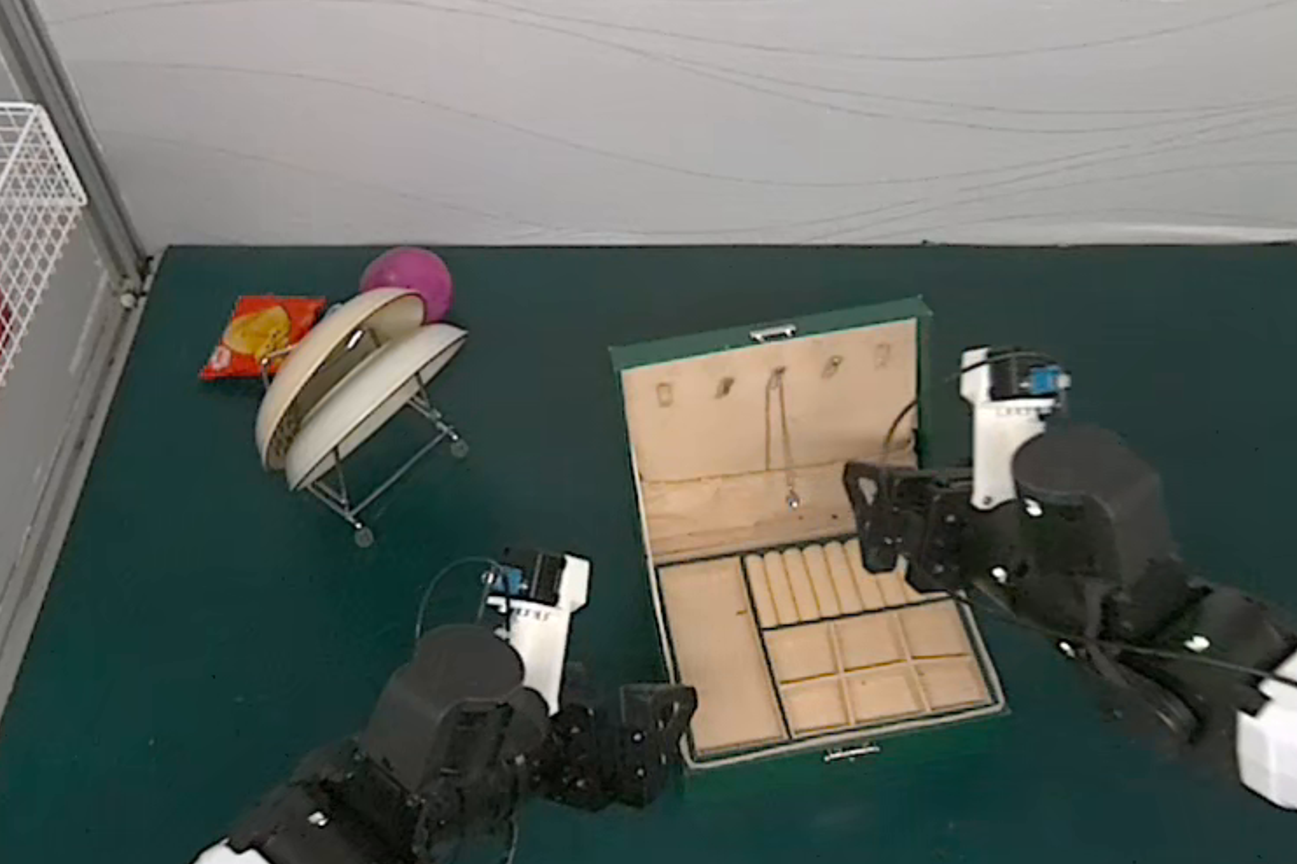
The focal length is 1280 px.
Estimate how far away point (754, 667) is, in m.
0.906
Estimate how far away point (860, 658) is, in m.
0.916
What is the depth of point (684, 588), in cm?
95.2
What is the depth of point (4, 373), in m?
0.729
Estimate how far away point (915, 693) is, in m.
0.894
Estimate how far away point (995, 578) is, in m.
0.700
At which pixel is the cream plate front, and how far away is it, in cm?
(415, 366), 91.6 cm
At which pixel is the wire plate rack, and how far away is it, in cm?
(422, 425), 107.8 cm
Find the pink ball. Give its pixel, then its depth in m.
(416, 270), 1.145 m
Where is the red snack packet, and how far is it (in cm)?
(259, 331), 114.8 cm
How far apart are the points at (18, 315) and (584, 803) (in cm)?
43.1
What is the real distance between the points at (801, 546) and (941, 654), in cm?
12.9
